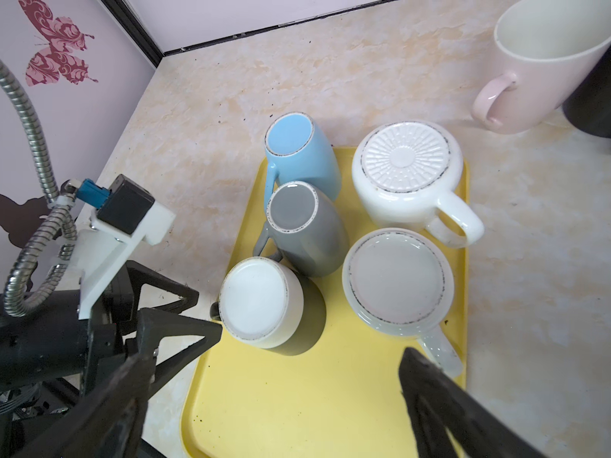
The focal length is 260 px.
the blue mug at pixel (299,155) / the yellow tray at pixel (295,416) distance:
25.5 cm.
depth margin the spot at pixel (32,48) over the blue mug at pixel (299,155):
17.5 cm.
viewer distance to the yellow tray at pixel (295,416):
27.4 cm.
measured distance the pink mug at pixel (544,67) to the spot at pixel (508,160):
9.8 cm.
